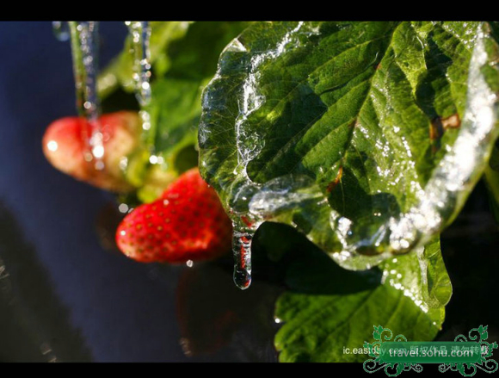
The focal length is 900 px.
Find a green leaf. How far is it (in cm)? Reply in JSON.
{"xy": [171, 97], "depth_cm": 26.7}
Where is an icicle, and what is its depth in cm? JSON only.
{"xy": [88, 84], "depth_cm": 29.2}
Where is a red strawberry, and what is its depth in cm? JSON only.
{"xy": [177, 225], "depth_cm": 23.4}
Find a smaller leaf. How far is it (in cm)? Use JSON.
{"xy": [362, 309], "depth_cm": 22.1}
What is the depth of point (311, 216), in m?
0.17
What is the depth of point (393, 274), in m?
0.22
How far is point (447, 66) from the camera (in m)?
0.18
